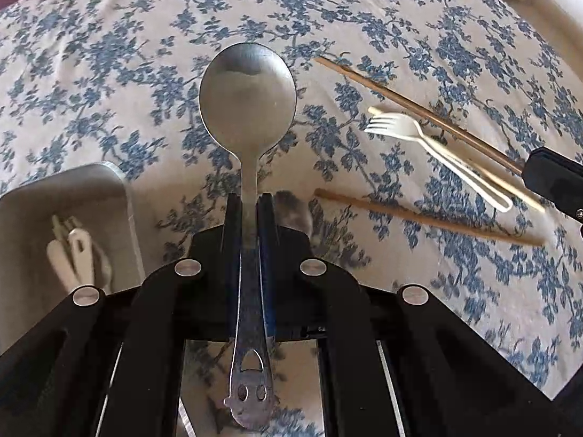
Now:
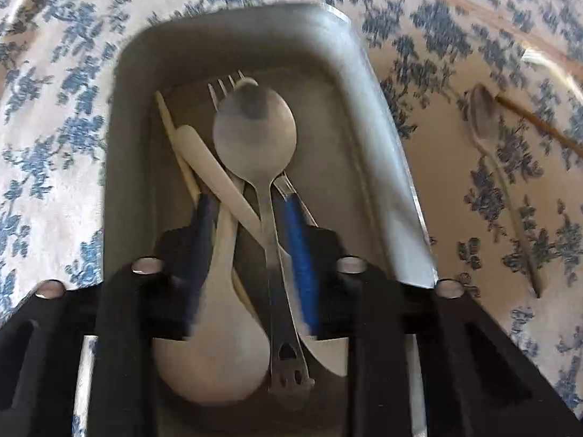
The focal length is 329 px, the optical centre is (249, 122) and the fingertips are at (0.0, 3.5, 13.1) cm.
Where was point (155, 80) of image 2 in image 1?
[22, 225]
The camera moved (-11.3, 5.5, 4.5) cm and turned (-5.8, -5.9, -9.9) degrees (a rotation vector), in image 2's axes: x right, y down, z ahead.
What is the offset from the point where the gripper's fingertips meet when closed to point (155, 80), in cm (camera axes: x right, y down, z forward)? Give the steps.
In image 1: (22, 225)
Lens distortion: too large to triangulate
Depth ≈ 18.6 cm
Right of the camera ≈ -5.6 cm
Down from the camera ≈ -2.4 cm
Offset = (right, down, depth) - fingertips = (-5.6, -2.4, 18.6) - (0.0, 3.5, 13.1) = (-5.6, -5.9, 5.5) cm
Would closing now pinch that exact spot? no
